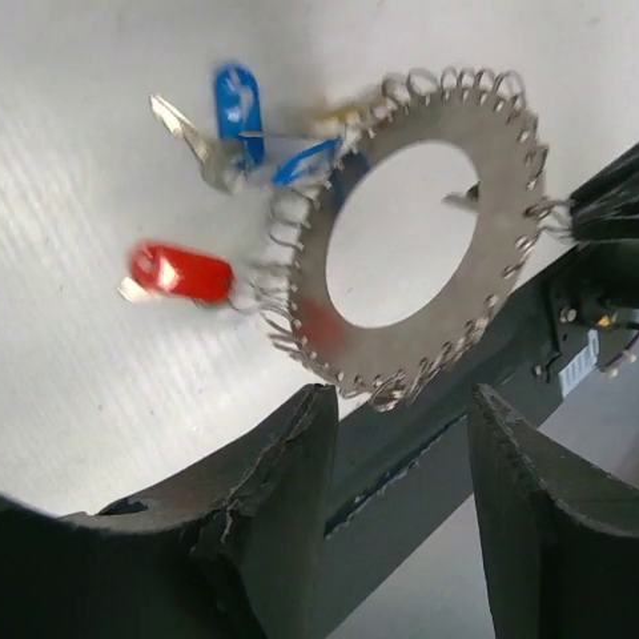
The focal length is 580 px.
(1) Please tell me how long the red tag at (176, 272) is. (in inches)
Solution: 1.9 inches.
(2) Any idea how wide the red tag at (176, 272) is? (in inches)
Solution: 0.9 inches.
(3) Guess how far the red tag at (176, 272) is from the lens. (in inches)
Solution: 10.7 inches.
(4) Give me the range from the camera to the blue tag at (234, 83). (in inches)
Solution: 11.1 inches.
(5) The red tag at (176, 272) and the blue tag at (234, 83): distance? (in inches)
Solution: 3.8 inches.
